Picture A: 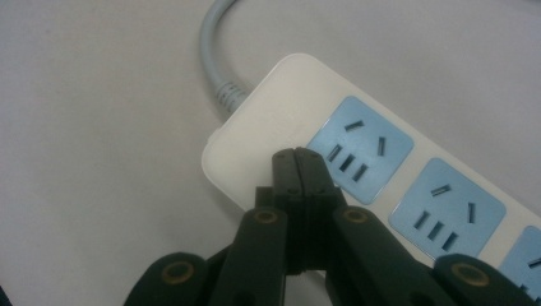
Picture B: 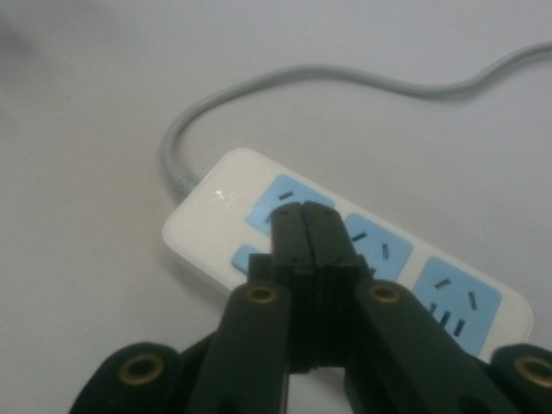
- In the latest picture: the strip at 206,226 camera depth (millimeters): 183
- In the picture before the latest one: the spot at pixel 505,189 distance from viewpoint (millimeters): 136
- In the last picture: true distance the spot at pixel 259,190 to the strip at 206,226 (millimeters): 33
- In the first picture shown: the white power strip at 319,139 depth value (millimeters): 112
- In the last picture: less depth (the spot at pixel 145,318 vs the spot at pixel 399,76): spot at pixel 145,318
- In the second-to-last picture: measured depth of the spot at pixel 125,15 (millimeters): 158
